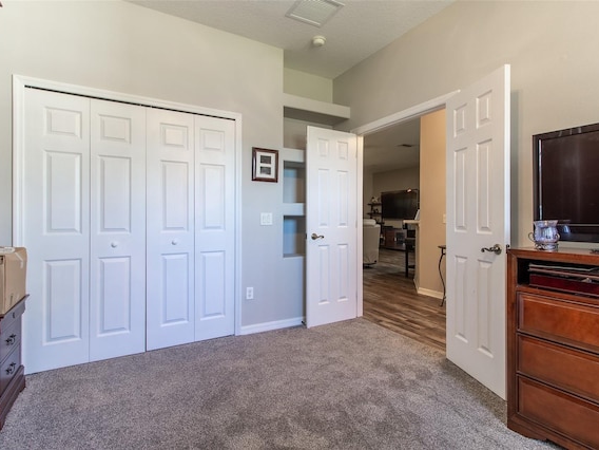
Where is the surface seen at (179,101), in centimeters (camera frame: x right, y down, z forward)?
(-103, -106, 279)

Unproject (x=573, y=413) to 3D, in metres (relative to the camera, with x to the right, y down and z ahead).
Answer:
(1.20, 0.82, 1.36)

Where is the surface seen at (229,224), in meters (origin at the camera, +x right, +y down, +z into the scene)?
(-0.65, 0.00, 3.01)

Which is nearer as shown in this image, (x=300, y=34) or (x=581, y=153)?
(x=581, y=153)

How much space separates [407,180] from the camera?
976 cm

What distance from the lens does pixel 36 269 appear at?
2336 mm

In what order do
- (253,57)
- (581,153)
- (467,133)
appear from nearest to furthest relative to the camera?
(581,153), (467,133), (253,57)

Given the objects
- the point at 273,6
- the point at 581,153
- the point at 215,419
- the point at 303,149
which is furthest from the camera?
the point at 303,149

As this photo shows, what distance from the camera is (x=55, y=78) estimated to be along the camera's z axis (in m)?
2.38

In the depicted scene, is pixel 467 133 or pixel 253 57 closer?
pixel 467 133

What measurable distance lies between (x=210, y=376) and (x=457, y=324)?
1.80 m

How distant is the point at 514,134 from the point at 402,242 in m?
7.69

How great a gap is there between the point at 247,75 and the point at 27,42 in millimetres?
1608

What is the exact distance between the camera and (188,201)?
2825 millimetres

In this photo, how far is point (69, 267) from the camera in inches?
95.7

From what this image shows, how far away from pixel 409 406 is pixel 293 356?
0.98m

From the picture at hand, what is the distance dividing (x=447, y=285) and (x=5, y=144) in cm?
330

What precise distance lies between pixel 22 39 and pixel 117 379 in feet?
7.99

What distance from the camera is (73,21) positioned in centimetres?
242

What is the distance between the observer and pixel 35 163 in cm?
232

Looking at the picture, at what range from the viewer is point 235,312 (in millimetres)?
3036

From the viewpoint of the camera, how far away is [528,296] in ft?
4.98

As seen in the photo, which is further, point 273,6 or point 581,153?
point 273,6
